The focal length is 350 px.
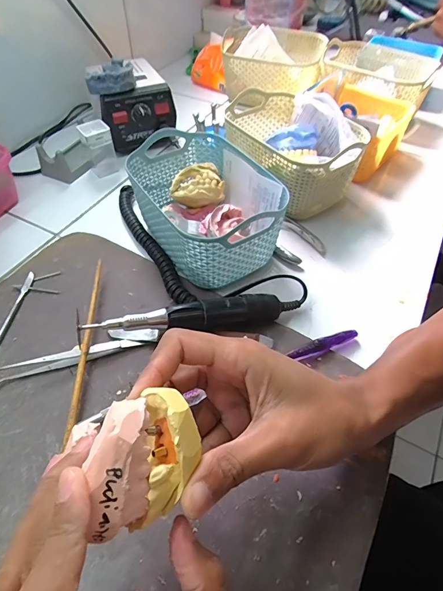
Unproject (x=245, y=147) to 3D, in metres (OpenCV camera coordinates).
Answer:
(0.029, -0.174, 0.412)

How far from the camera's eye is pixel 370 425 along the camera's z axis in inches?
7.90

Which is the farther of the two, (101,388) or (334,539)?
(101,388)

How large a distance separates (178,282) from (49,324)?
129 mm

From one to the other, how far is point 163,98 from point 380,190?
32.2 cm

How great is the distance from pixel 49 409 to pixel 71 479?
0.558 ft

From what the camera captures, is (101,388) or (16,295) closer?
(101,388)

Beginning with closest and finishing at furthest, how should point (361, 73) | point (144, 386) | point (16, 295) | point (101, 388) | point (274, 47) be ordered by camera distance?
1. point (144, 386)
2. point (101, 388)
3. point (16, 295)
4. point (361, 73)
5. point (274, 47)

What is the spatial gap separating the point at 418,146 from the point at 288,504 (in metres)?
0.545

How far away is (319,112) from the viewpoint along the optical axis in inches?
16.77

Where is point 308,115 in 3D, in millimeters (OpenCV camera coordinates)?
(110, -229, 446)

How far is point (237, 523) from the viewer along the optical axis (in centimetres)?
23.6

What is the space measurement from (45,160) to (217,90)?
0.352 metres

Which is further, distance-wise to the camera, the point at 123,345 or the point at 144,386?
the point at 123,345

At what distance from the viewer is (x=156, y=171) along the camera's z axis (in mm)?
406

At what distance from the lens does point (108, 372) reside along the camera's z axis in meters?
0.305

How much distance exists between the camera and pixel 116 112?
466mm

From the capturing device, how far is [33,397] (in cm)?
29.0

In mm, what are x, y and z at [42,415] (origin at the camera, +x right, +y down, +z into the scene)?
(-144, 96, 281)

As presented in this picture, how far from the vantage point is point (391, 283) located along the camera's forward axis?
374 mm

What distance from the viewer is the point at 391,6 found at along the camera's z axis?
95.1 centimetres

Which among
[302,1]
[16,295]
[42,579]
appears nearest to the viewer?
[42,579]

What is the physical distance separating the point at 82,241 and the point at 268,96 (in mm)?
306
